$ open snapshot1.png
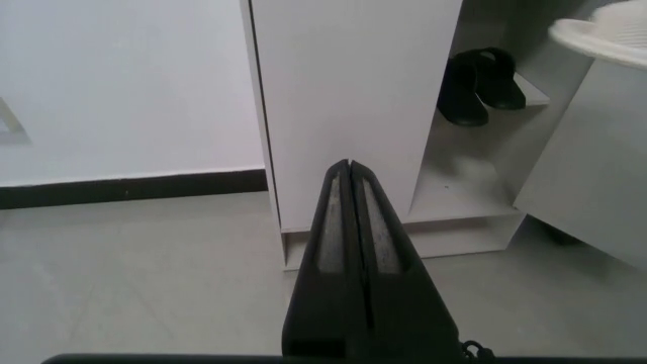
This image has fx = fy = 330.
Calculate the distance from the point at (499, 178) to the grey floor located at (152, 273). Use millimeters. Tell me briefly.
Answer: ~745 mm
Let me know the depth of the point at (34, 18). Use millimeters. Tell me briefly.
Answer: 541 mm from the camera.
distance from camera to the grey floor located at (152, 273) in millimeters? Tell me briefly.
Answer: Approximately 681 mm.
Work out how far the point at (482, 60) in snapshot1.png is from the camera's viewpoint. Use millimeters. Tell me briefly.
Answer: The point at (482, 60) in snapshot1.png sits about 581 mm away.
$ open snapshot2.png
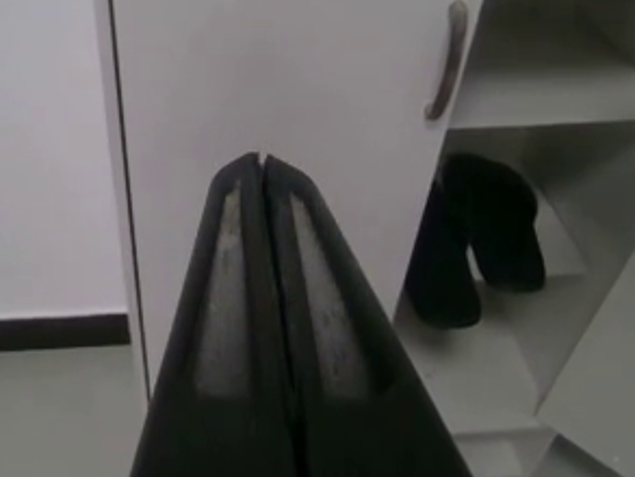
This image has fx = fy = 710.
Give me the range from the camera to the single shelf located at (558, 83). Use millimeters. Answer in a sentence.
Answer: The camera is 642 mm from the single shelf located at (558, 83).
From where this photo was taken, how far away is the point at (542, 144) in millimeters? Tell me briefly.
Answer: The camera is 853 mm from the point at (542, 144).
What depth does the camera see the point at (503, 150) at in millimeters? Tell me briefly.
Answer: Close to 887 mm.
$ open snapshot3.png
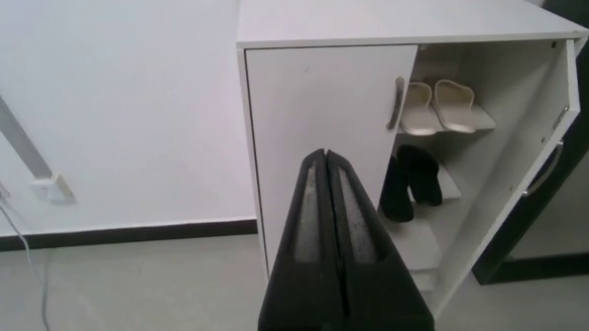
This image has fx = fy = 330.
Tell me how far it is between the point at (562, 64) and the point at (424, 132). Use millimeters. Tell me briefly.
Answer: I get 210 mm.
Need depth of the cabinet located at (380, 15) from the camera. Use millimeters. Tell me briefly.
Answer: Roughly 451 mm.
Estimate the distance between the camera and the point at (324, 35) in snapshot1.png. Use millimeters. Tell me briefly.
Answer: Somewhere near 356 mm.
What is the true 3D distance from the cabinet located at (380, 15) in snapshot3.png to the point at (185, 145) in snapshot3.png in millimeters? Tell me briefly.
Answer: roughly 551 mm
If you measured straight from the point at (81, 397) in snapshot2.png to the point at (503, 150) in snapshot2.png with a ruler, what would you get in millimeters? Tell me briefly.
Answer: Looks like 637 mm.
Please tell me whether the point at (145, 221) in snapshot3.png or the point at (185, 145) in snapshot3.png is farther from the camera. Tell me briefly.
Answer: The point at (145, 221) in snapshot3.png sits farther back.
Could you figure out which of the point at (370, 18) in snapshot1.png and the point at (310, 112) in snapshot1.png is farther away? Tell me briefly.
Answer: It would be the point at (310, 112) in snapshot1.png.
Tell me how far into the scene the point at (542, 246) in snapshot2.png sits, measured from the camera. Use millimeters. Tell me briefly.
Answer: Looks like 799 mm.
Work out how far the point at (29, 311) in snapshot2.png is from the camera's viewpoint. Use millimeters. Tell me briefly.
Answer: Approximately 939 mm.
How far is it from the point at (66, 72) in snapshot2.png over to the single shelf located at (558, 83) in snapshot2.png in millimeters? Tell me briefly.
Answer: Close to 463 mm.
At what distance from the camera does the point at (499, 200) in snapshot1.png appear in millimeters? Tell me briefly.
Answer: Close to 641 mm.
